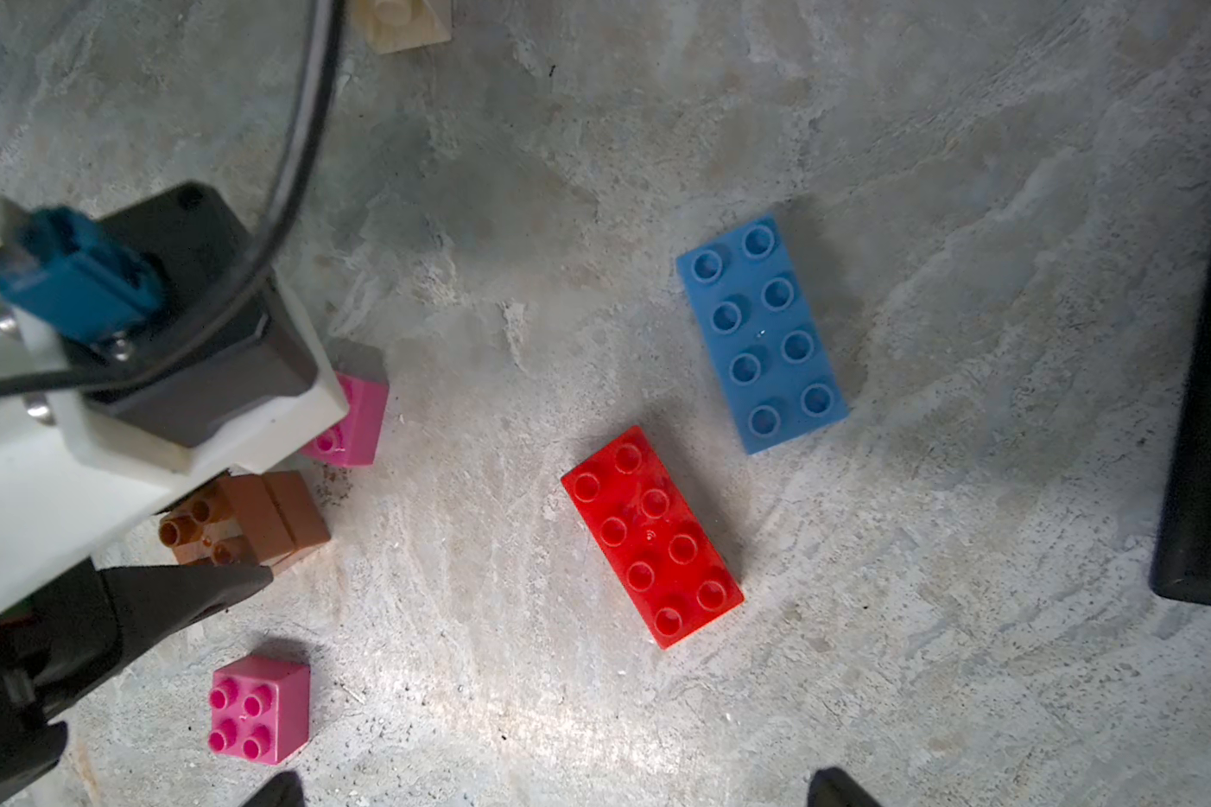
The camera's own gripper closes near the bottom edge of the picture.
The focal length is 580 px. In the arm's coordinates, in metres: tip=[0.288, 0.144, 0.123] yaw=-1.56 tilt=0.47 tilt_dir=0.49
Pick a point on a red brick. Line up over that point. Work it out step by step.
Red brick: pixel (649, 534)
Going straight down, the gripper lands at: (625, 601)
Error right in the image ≈ 0.009 m
Error up in the image ≈ 0.026 m
Image right, in the arm's axes = (cos(yaw), sin(yaw)) = (cos(-1.56), sin(-1.56)) = (0.011, -1.000)
Image up, in the arm's axes = (-sin(yaw), cos(yaw)) = (1.000, 0.011)
Move = error right × image right + error up × image up = 0.009 × (0.011, -1.000) + 0.026 × (1.000, 0.011) = (0.026, -0.009) m
Goal = tip + move = (0.288, 0.144) + (0.026, -0.009) = (0.314, 0.135) m
Length of the move = √(0.026² + (-0.009)²) = 0.028 m
Already lined up (within 0.02 m)? 0.028 ≥ 0.02, so no
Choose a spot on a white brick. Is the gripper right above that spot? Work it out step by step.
White brick: pixel (402, 3)
Going straight down, the gripper lands at: (625, 601)
Error right in the image ≈ -0.076 m
Error up in the image ≈ 0.191 m
Image right, in the arm's axes = (cos(yaw), sin(yaw)) = (cos(-1.56), sin(-1.56)) = (0.011, -1.000)
Image up, in the arm's axes = (-sin(yaw), cos(yaw)) = (1.000, 0.011)
Move = error right × image right + error up × image up = -0.076 × (0.011, -1.000) + 0.191 × (1.000, 0.011) = (0.190, 0.078) m
Goal = tip + move = (0.288, 0.144) + (0.190, 0.078) = (0.478, 0.222) m
Length of the move = √(0.190² + 0.078²) = 0.205 m
Lined up (within 0.02 m)? 0.205 ≥ 0.02, so no
